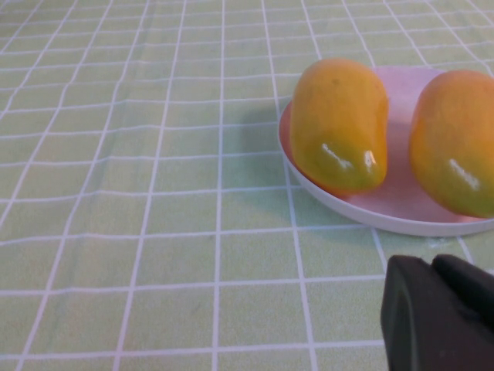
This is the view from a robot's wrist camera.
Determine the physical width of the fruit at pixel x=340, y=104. ~5.9 cm
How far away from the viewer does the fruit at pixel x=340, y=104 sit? ~29.0 cm
